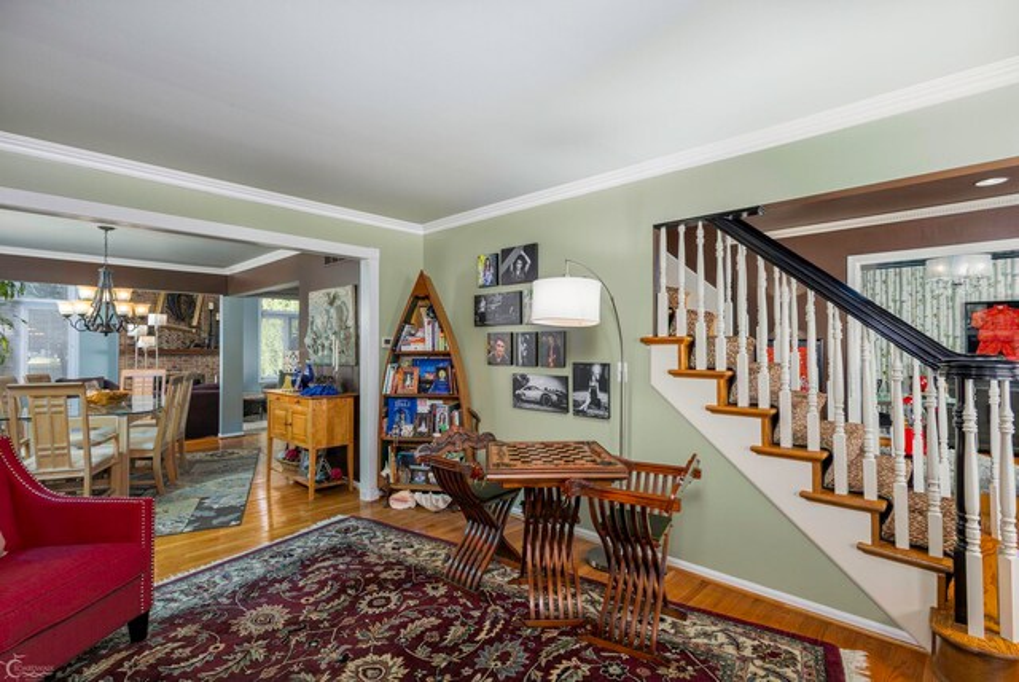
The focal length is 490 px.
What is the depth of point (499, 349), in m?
3.948
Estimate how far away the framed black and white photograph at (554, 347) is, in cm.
358.8
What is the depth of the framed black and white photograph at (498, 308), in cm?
394.7
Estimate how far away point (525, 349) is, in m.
3.762
